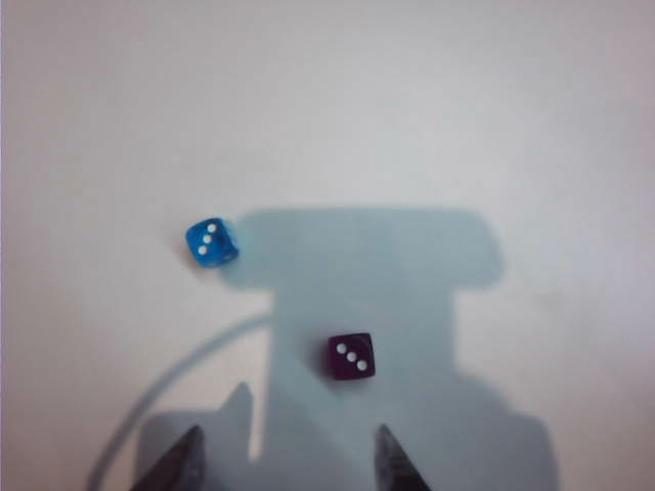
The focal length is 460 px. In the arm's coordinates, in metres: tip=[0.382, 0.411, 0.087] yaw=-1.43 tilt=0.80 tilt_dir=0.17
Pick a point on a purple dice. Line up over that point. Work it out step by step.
Purple dice: pixel (351, 360)
Where the gripper would land: (307, 407)
Offset right in the image: about 0.012 m
Offset up in the image: about 0.012 m
Image right, in the arm's axes = (cos(yaw), sin(yaw)) = (cos(-1.43), sin(-1.43)) = (0.140, -0.990)
Image up, in the arm's axes = (-sin(yaw), cos(yaw)) = (0.990, 0.140)
Move = offset right * image right + offset up * image up = 0.012 * (0.140, -0.990) + 0.012 * (0.990, 0.140) = (0.014, -0.010) m
Goal = tip + move = (0.382, 0.411) + (0.014, -0.010) = (0.396, 0.401) m
Distance to move = sqrt(0.014^2 + (-0.010)^2) = 0.017 m
Lined up before the move (within 0.02 m)? 0.017 < 0.02, so yes
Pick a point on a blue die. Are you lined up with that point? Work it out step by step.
Blue die: pixel (212, 244)
Where the gripper would land: (307, 407)
Offset right in the image: about -0.028 m
Offset up in the image: about 0.044 m
Image right, in the arm's axes = (cos(yaw), sin(yaw)) = (cos(-1.43), sin(-1.43)) = (0.140, -0.990)
Image up, in the arm's axes = (-sin(yaw), cos(yaw)) = (0.990, 0.140)
Move = offset right * image right + offset up * image up = -0.028 * (0.140, -0.990) + 0.044 * (0.990, 0.140) = (0.040, 0.034) m
Goal = tip + move = (0.382, 0.411) + (0.040, 0.034) = (0.422, 0.445) m
Distance to move = sqrt(0.040^2 + 0.034^2) = 0.052 m
Lined up (within 0.02 m)? 0.052 >= 0.02, so no
